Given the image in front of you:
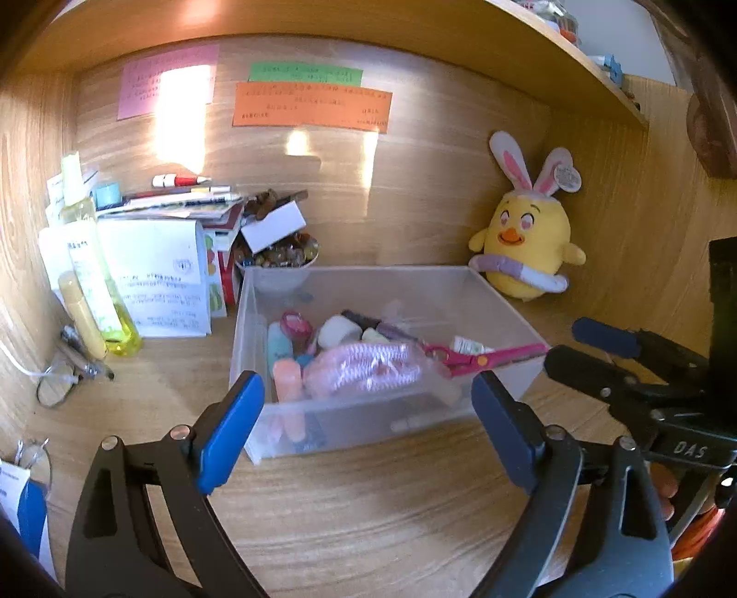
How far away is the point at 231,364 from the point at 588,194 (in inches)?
20.74

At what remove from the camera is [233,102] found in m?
0.263

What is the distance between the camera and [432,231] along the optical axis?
46.1 cm

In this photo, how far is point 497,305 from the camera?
11.09 inches

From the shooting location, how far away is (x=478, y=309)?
314mm

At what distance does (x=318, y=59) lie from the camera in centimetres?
26.0

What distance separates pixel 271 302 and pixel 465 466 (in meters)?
0.241

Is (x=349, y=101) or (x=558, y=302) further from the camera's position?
(x=558, y=302)

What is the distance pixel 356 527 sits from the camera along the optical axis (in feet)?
0.477

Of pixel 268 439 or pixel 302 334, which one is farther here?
pixel 302 334

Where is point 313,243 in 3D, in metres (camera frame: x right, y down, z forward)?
(-0.069, -0.070, 0.351)

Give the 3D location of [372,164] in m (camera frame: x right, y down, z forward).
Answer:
(0.006, -0.189, 0.370)

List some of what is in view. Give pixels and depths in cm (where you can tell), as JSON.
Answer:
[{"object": "clear plastic bin", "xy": [396, 428]}, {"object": "white tape roll", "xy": [339, 331], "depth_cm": 25.9}, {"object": "yellow plush chick", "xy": [525, 244], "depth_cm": 36.4}, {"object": "yellow bottle", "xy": [95, 281]}, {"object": "pink mesh pouch", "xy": [364, 373]}]

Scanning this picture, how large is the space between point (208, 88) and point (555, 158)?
0.537m

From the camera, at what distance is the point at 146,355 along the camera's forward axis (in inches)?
9.14

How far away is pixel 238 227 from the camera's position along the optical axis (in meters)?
0.299

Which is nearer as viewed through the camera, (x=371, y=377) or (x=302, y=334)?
(x=371, y=377)

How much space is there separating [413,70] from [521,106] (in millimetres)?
212
